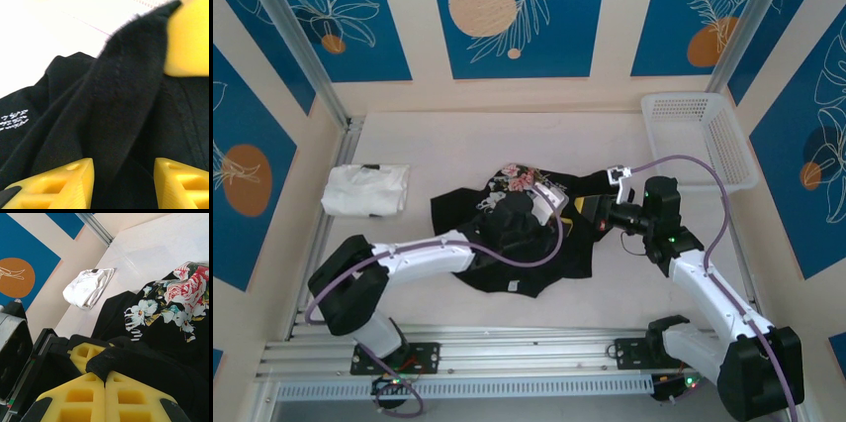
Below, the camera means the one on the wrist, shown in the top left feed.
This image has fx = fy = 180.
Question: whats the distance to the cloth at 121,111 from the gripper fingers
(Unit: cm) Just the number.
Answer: 3.6

